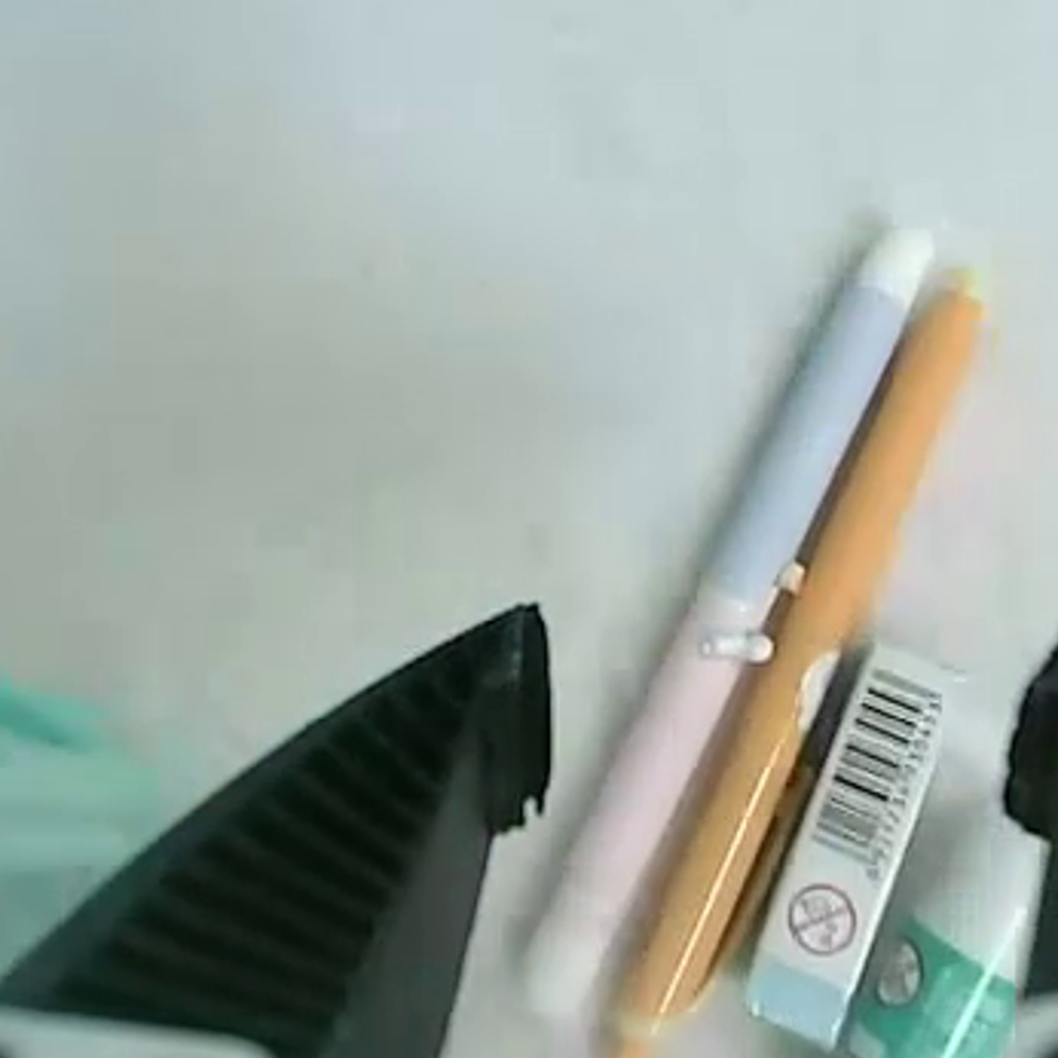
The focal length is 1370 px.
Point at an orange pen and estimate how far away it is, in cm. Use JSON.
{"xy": [845, 579], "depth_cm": 23.0}
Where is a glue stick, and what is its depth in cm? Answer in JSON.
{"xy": [921, 1022], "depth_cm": 21.0}
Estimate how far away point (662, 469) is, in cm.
24.6
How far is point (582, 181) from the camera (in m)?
0.258
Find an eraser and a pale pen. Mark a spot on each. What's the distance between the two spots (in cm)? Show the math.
Eraser: at (845, 839), depth ≈ 21.7 cm
Pale pen: at (769, 521), depth ≈ 23.8 cm
Offset in the image plane ≈ 5.0 cm
Depth offset = 23.8 - 21.7 = 2.1 cm
Total distance = √(offset in the image plane² + depth offset²) = √(5.0² + 2.1²) = 5.4 cm
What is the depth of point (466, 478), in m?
0.250
